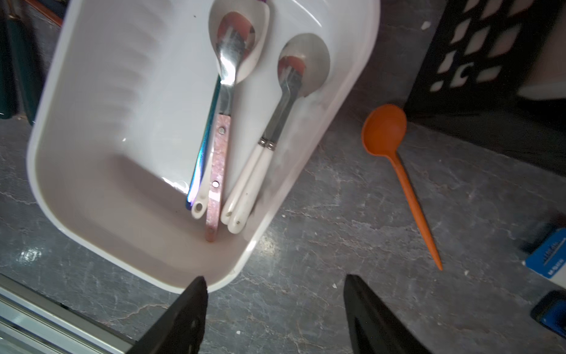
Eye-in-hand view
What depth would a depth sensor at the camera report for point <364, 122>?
19.5 cm.
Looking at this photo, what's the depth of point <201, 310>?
8.9 cm.
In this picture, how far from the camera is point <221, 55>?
16.1 cm.
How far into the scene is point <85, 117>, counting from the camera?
14.9 cm.
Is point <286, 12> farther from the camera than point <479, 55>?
Yes.
